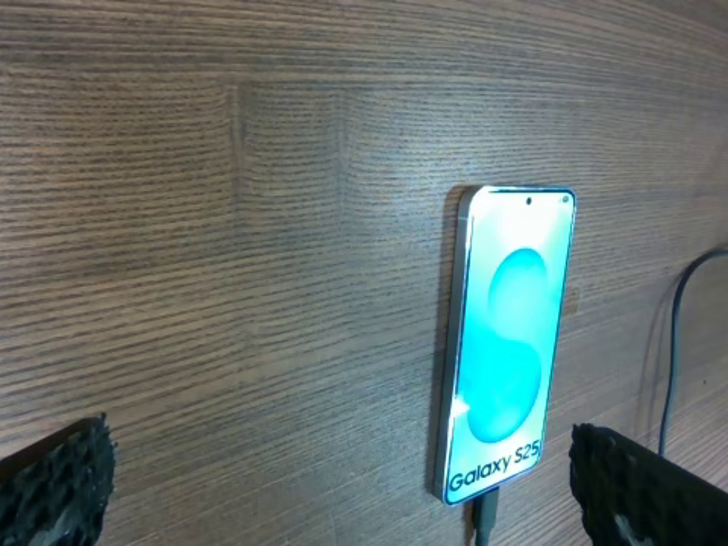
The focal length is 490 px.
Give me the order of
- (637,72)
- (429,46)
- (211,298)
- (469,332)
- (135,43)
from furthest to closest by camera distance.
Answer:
(637,72) → (469,332) → (429,46) → (211,298) → (135,43)

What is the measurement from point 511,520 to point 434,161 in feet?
0.679

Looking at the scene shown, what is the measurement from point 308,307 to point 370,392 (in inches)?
1.88

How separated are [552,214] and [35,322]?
198 mm

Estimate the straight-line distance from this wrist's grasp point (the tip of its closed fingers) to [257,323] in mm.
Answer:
72

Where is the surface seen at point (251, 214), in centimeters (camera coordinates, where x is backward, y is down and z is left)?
(-14.9, -1.8, 3.5)

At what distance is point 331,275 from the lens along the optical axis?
17.1 centimetres

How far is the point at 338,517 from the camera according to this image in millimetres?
196

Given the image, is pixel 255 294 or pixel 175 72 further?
pixel 255 294

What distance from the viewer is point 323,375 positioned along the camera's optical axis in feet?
0.582

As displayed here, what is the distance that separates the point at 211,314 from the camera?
14.8cm

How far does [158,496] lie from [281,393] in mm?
49

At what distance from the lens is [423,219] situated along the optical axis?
0.190 m

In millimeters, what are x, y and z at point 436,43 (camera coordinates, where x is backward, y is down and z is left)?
(-177, -83, -26)

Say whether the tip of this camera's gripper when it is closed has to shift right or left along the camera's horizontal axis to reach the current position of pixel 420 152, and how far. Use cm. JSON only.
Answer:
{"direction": "right", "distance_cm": 2.4}

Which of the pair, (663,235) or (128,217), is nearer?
(128,217)

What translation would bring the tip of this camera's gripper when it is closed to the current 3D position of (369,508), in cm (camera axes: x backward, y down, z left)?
(-11.0, 6.5, -0.6)

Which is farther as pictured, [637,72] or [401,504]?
[637,72]

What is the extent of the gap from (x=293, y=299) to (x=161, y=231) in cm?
4.8

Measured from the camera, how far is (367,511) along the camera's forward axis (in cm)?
20.5

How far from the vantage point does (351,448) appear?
192mm

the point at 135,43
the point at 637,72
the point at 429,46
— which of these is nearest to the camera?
the point at 135,43

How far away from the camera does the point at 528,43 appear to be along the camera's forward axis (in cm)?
20.5

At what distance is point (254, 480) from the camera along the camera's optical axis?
0.169 m

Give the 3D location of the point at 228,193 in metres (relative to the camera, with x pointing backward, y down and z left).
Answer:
(-0.144, -0.023, 0.040)

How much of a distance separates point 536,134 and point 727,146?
207 mm

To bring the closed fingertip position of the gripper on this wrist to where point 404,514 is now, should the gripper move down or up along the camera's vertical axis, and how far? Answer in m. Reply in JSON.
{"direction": "down", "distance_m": 0.074}
